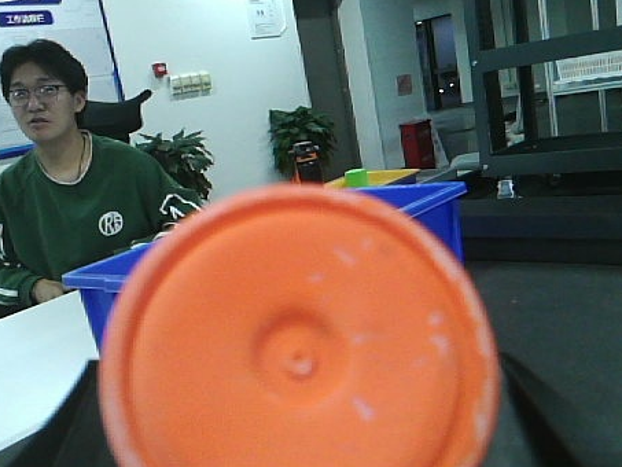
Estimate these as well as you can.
Which object lies further away from the lens, the spot at (106, 238) or the spot at (427, 241)?
The spot at (106, 238)
How far away does the spot at (430, 312) sit from the point where this was shot?
90 millimetres
Estimate the real-world distance between the spot at (238, 403) and the spot at (338, 374).
14 millimetres
What's the 3D distance the spot at (89, 456) to the spot at (430, 312)?
49 millimetres
depth of the spot at (257, 249)
93 millimetres
What distance separates the spot at (338, 374) from the camera?
89 millimetres
How far is the spot at (106, 238) to the spot at (427, 241)?
1741 millimetres
